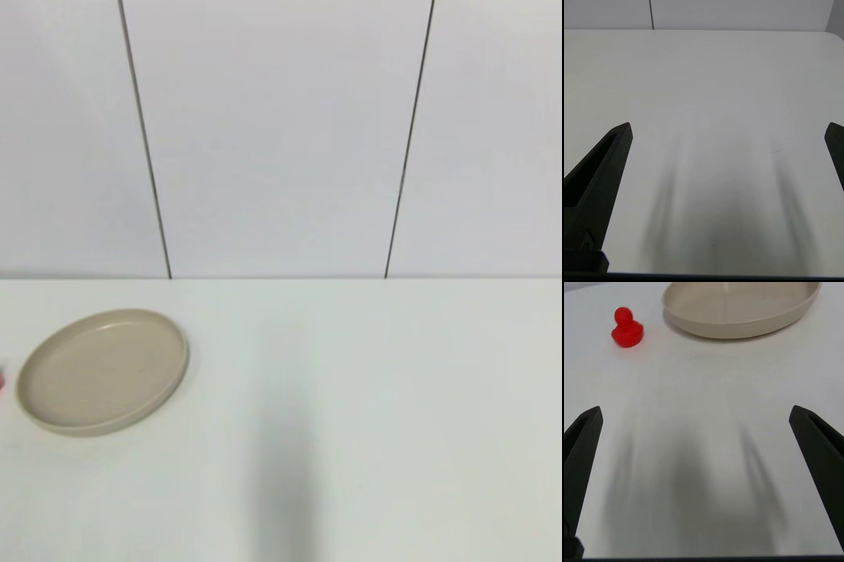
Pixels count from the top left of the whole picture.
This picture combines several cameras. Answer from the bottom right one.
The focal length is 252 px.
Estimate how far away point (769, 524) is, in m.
0.17
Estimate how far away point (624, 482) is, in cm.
21.0
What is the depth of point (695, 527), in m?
0.18
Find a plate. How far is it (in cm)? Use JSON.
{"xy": [739, 325], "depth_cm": 29.0}
